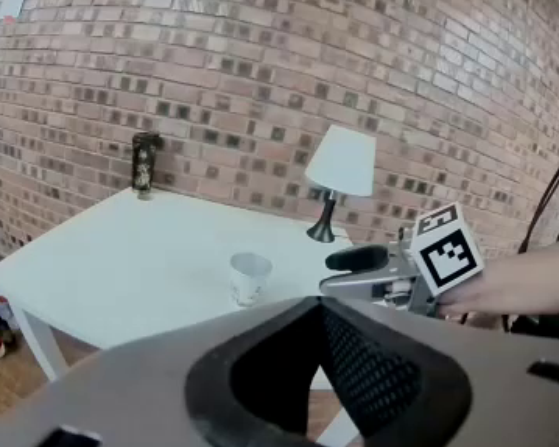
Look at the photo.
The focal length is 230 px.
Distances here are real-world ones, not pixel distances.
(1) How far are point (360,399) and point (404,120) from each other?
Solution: 0.924m
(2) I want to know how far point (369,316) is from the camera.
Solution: 0.091m
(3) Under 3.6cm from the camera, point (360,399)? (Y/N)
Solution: N
